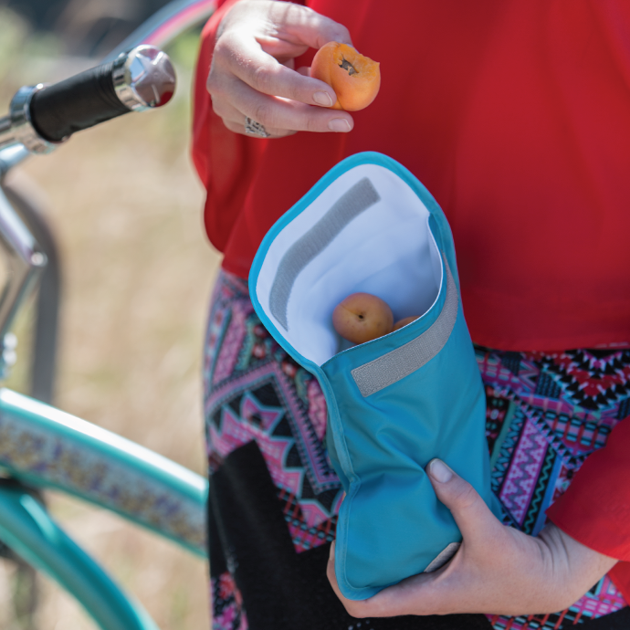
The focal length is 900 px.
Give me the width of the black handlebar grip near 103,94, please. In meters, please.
Roughly 0.032 m.
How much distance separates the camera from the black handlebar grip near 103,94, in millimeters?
Somewhere near 563 mm.
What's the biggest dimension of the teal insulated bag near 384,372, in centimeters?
Probably 26.1 cm.
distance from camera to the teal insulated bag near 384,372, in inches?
Looks like 20.8 in.
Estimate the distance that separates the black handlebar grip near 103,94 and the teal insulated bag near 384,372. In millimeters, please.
Looks like 245 mm.
